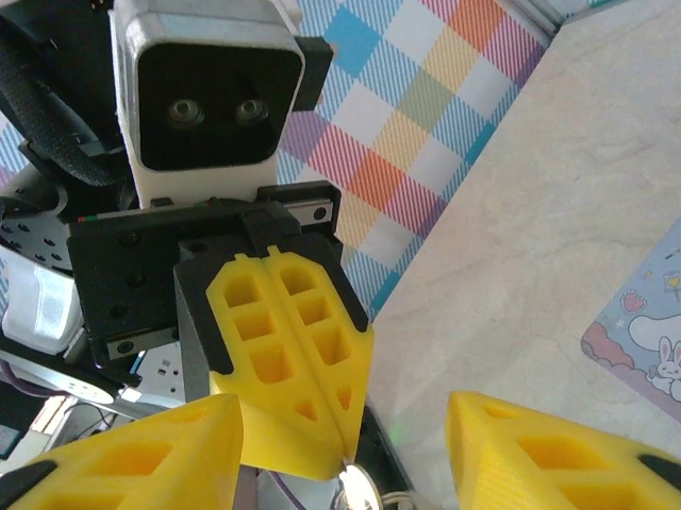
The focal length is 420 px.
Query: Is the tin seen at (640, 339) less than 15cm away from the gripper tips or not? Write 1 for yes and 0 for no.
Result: 0
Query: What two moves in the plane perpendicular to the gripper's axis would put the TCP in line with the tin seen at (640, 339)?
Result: 20.3cm to the right and 10.1cm down
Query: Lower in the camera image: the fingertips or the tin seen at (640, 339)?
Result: the fingertips
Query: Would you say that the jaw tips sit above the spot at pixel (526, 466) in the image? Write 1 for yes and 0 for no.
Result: 1
